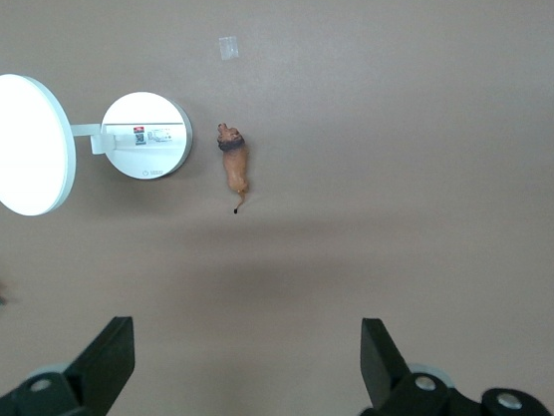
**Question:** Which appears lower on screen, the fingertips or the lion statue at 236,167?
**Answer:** The fingertips.

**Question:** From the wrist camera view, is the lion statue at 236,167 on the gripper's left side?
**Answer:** Yep

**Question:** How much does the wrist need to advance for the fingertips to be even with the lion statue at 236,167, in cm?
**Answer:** Roughly 35.0 cm.

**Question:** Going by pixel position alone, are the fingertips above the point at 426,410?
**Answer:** Yep.

